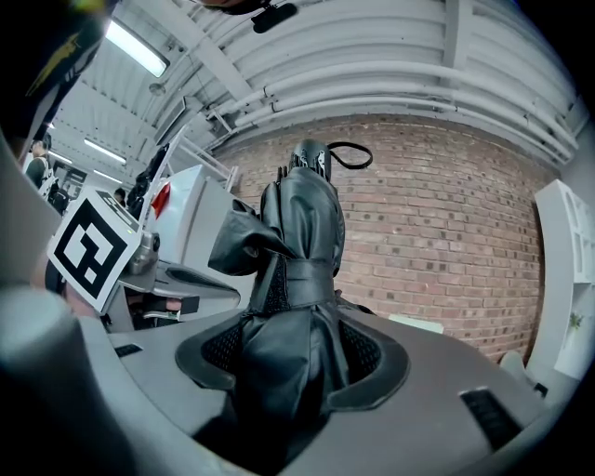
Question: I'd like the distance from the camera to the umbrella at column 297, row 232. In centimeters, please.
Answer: About 9.8cm.

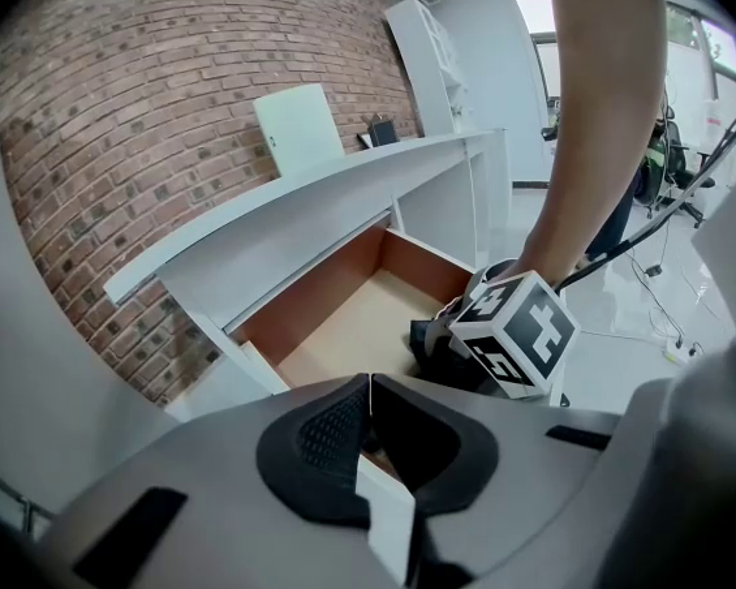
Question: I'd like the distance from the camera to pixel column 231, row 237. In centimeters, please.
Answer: About 14.1cm.

